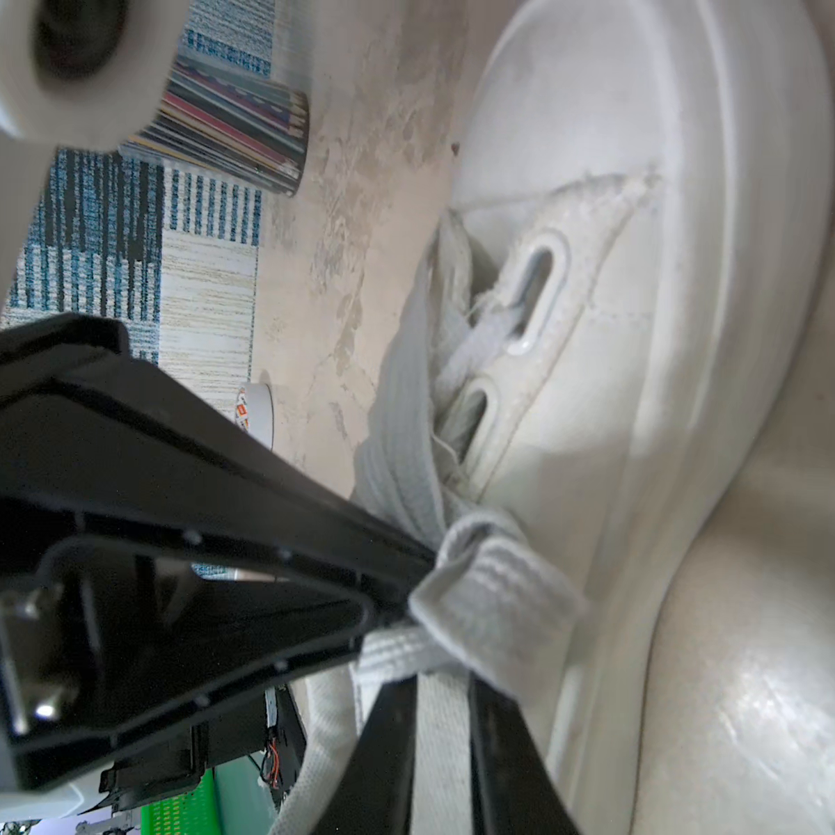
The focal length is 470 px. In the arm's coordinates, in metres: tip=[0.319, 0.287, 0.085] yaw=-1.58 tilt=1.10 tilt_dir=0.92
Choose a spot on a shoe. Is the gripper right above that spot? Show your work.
Shoe: pixel (587, 358)
Spot straight below the gripper: (452, 676)
Error right in the picture ≈ 0.024 m
Error up in the picture ≈ 0.058 m
Picture right, in the arm's axes = (cos(yaw), sin(yaw)) = (cos(-1.58), sin(-1.58)) = (-0.009, -1.000)
Picture up, in the arm's axes = (-sin(yaw), cos(yaw)) = (1.000, -0.009)
Move = error right * picture right + error up * picture up = 0.024 * (-0.009, -1.000) + 0.058 * (1.000, -0.009) = (0.058, -0.025) m
Target = tip + move = (0.319, 0.287) + (0.058, -0.025) = (0.377, 0.262) m
Length of the move = sqrt(0.058^2 + (-0.025)^2) = 0.063 m
Lined up (within 0.02 m)? 0.063 >= 0.02, so no
